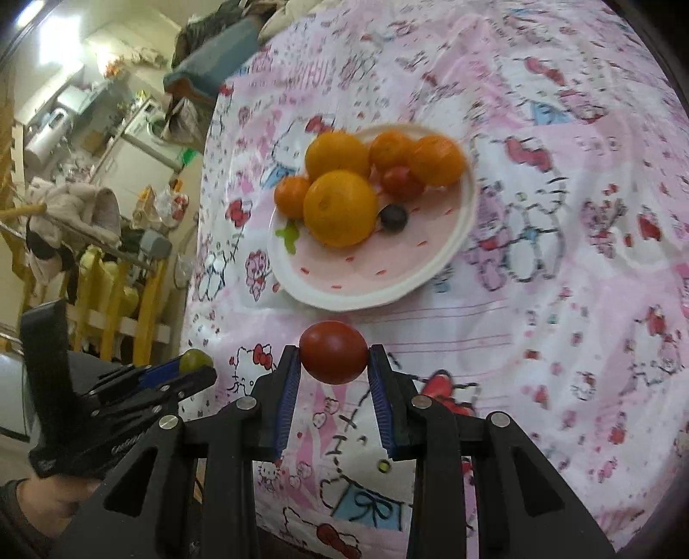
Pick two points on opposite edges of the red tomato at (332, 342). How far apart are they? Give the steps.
True span ~ 3.1 cm
Edge pixels: (330, 320), (337, 385)
Span in pixels = sqrt((337 - 330)**2 + (385 - 320)**2) = 65 px
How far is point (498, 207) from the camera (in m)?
0.162
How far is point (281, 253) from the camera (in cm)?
24.7
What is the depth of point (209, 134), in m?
0.417
